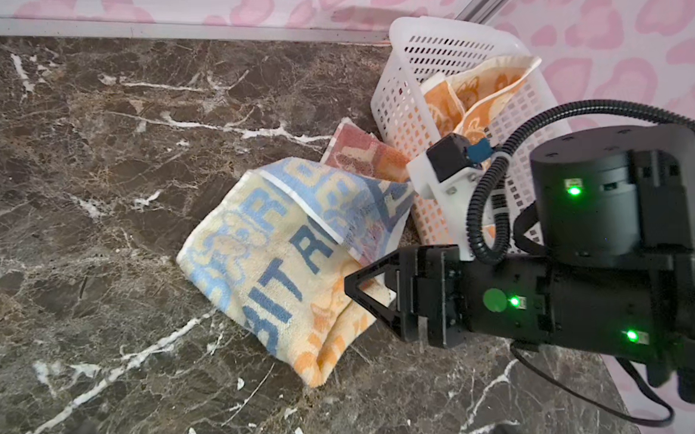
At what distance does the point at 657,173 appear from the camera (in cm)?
21.3

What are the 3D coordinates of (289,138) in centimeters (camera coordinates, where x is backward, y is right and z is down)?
(-46.2, -7.1, -8.5)

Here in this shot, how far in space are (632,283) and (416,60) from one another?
0.381 meters

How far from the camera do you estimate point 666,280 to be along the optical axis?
227mm

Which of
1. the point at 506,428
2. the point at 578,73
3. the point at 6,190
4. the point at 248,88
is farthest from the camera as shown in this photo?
the point at 578,73

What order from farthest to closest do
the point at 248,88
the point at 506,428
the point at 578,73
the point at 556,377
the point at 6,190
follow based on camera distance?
the point at 578,73
the point at 556,377
the point at 248,88
the point at 6,190
the point at 506,428

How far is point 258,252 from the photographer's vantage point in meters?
0.363

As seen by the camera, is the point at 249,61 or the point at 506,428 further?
the point at 249,61

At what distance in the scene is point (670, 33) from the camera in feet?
1.879

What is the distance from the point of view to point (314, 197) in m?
0.376

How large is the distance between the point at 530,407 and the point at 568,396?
0.255 feet

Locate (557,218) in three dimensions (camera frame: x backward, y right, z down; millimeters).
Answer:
(-241, 113, 1)

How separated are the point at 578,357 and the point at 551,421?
11.2 centimetres

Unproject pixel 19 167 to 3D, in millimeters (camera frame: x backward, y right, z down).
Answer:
(-299, -274, -39)

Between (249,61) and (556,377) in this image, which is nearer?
(249,61)

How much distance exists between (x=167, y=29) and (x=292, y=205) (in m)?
0.243

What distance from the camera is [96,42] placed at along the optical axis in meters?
0.374

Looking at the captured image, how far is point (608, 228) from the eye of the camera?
0.746 feet

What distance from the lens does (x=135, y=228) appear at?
33.3cm

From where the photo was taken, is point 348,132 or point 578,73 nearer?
point 348,132

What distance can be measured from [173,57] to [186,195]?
15.5 centimetres

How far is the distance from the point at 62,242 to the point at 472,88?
57.0 centimetres

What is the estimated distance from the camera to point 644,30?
0.591 metres
